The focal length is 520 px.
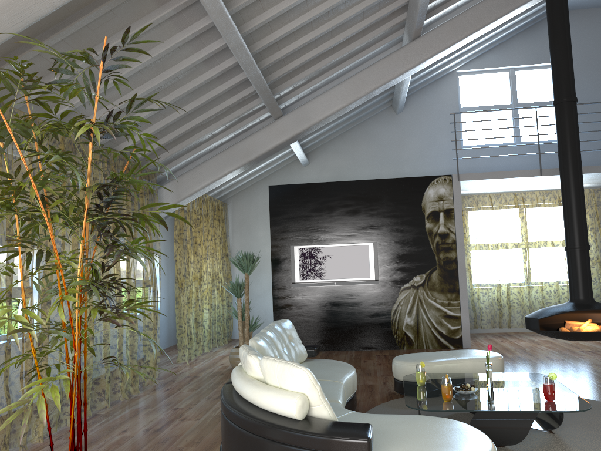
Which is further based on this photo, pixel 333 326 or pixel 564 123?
pixel 333 326

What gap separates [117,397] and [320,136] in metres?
5.50

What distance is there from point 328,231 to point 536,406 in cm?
492

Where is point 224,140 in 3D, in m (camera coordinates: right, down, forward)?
(-1.05, -1.18, 7.22)

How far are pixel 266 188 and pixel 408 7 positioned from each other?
15.5 ft

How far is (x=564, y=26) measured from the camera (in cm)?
577

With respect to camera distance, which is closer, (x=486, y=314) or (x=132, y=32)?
(x=132, y=32)

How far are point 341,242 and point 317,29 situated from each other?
345 cm

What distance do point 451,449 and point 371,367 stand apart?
13.4ft

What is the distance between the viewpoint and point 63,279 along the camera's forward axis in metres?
2.44

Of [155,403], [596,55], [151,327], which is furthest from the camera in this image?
[151,327]

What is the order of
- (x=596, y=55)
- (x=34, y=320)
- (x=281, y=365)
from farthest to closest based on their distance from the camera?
(x=596, y=55) > (x=34, y=320) > (x=281, y=365)

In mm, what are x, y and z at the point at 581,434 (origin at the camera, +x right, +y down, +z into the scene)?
(2003, 1485, 3704)

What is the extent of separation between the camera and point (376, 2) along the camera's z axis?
5540 mm

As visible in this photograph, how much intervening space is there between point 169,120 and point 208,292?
45.1 feet

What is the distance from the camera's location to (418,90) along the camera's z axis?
31.9ft

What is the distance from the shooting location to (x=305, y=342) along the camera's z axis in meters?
7.99

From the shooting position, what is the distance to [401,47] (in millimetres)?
6565

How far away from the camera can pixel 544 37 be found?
955 centimetres

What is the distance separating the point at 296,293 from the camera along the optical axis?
318 inches

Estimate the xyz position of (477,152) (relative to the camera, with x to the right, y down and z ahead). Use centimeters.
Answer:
(324, -134, 954)

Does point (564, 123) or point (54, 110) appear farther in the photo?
point (564, 123)

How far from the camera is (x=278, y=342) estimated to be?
4.17 meters
